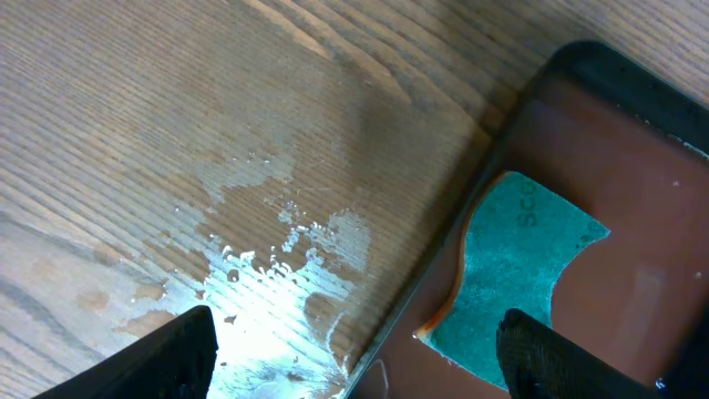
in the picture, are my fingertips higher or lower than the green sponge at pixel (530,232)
lower
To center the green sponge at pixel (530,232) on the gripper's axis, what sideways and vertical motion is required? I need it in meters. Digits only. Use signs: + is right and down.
+0.100, +0.035
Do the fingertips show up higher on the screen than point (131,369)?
yes
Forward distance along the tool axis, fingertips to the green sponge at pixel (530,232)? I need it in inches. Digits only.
4.2
